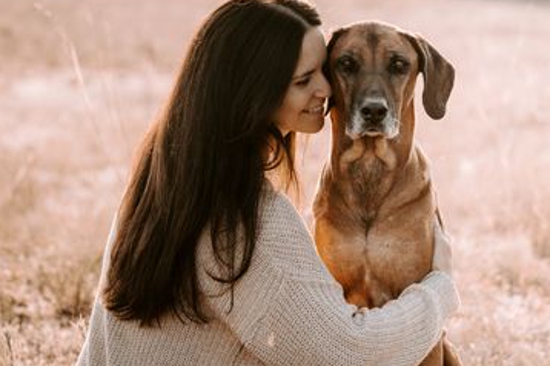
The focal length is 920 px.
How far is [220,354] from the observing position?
2.87 metres

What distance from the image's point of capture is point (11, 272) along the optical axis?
5156 millimetres

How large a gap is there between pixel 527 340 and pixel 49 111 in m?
6.83

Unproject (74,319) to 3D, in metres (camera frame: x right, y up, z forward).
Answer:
(-1.01, -0.68, 4.65)

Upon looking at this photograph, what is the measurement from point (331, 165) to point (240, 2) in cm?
76

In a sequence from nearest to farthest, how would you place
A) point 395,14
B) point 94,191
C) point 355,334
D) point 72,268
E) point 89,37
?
point 355,334 → point 72,268 → point 94,191 → point 89,37 → point 395,14

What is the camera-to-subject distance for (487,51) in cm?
1205

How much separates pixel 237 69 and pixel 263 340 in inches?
31.9

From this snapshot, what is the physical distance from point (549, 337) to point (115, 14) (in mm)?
13643

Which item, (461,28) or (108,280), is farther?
(461,28)

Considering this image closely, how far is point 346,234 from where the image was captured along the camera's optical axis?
126 inches

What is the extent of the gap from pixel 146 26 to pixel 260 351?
1330 cm

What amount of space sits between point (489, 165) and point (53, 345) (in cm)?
421

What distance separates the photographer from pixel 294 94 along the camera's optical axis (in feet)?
9.56

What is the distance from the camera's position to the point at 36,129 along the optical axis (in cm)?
920

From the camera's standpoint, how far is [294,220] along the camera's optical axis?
2741 mm

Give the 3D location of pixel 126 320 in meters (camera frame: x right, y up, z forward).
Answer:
(-0.46, -0.43, 2.87)

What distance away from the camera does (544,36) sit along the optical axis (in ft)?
50.3

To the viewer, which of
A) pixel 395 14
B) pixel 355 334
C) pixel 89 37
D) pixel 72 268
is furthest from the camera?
pixel 395 14

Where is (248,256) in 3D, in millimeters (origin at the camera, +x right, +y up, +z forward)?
(-78, -212, 2670)

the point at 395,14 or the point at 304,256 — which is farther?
the point at 395,14

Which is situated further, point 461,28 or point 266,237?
point 461,28

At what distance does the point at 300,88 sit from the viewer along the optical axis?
2941mm
